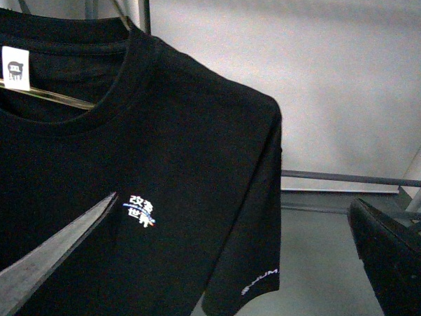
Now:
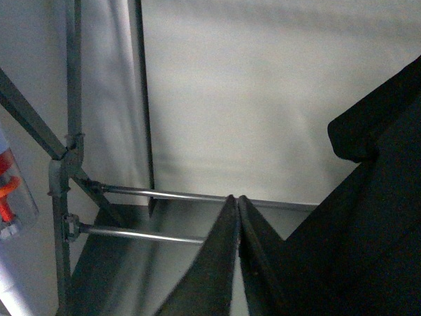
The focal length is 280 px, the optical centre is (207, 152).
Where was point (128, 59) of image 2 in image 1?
hidden
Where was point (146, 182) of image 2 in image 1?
hidden
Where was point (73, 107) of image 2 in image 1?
hidden
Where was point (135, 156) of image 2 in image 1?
hidden
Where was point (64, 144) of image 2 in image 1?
hidden
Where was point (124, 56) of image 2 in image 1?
hidden
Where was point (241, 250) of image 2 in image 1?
on the gripper
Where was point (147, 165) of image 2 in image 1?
hidden
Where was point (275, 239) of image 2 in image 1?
on the gripper
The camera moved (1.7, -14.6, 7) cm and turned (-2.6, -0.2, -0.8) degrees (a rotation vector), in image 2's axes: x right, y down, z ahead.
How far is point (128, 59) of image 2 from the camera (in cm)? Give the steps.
Match in image 1: hidden, so can't triangulate
Depth by eye ≈ 102.0 cm
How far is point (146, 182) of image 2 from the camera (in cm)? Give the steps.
Match in image 1: hidden, so can't triangulate
Depth by eye ≈ 142.5 cm
